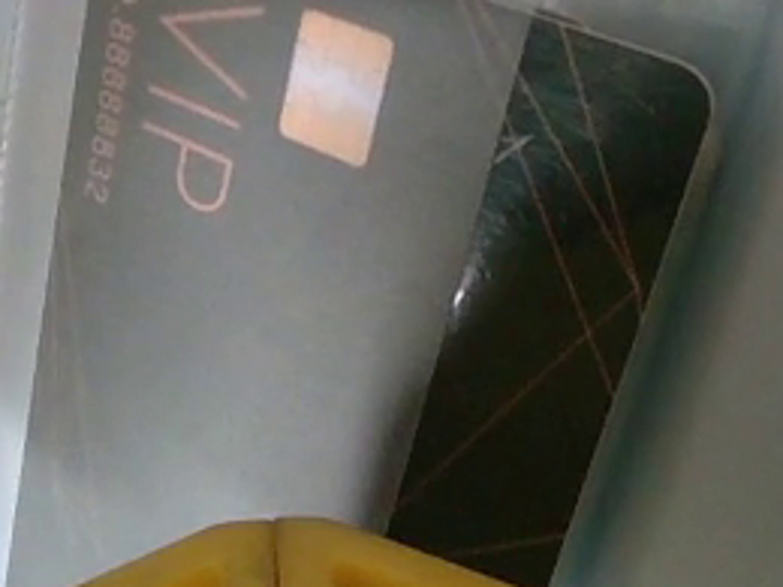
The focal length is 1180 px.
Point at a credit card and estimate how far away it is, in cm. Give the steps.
Position in the image: (603, 133)
Edges: (463, 277), (637, 335)
Size in pixels = sqrt((637 - 463)^2 + (335 - 277)^2) = 183 px
Physical size ≈ 1.5 cm
Distance = focal length * physical size / size in pixels = 1180 * 1.5 / 183 = 9.7 cm
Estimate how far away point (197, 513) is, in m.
0.12
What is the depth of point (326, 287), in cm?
10.7
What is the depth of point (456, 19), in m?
0.10
